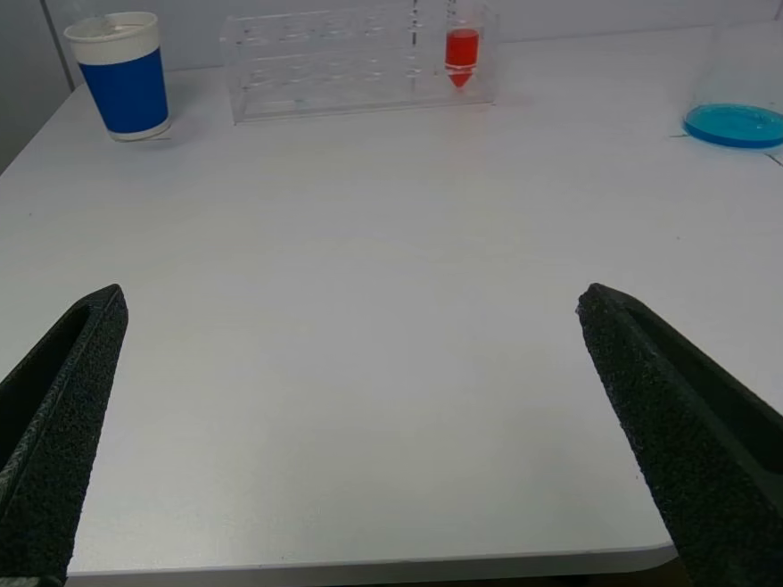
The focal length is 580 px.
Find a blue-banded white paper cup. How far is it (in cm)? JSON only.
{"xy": [114, 41], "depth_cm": 46.9}
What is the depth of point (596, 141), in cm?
45.9
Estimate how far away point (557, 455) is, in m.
0.242
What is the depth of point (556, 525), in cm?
21.9
